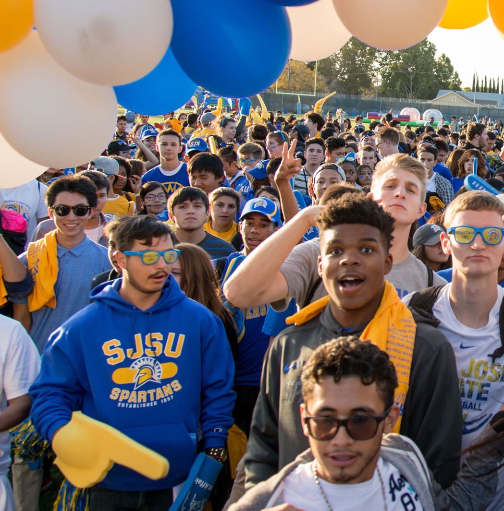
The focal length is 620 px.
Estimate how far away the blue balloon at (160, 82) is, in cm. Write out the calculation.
Edge pixels: (123, 107), (180, 66)
Real size ≈ 29.0 cm
Apparent size = sqrt((180 - 123)^2 + (107 - 66)^2) = 70 px
Distance = focal length * real size / apparent size = 620 * 29.0 / 70 = 256.9 cm
